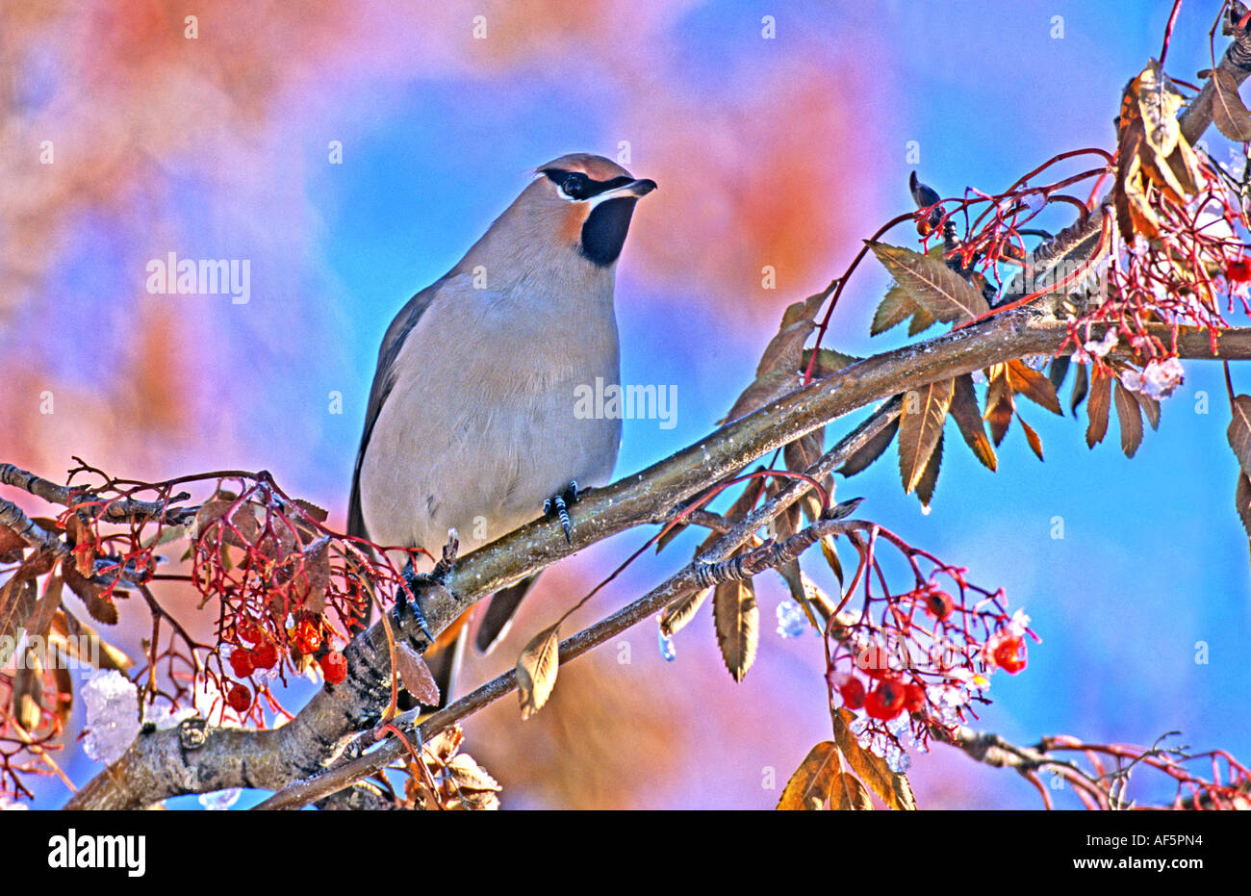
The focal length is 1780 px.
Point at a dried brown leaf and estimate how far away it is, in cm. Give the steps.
Pixel: (921, 428)
Edges: (904, 490), (934, 383)
Size in the image = √((934 − 904)² + (490 − 383)²) = 111 px
True size ≈ 3.2 cm
Depth = focal length × true size / size in the image = 1780 × 3.2 / 111 = 51.3 cm
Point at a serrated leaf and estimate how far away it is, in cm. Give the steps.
Pixel: (779, 359)
Edges: (734, 420), (820, 293)
Size in the image = √((820 − 734)² + (420 − 293)²) = 153 px
True size ≈ 4.7 cm
Depth = focal length × true size / size in the image = 1780 × 4.7 / 153 = 54.7 cm
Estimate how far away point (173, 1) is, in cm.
74.4
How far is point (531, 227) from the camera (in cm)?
75.8
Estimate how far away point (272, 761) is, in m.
0.571
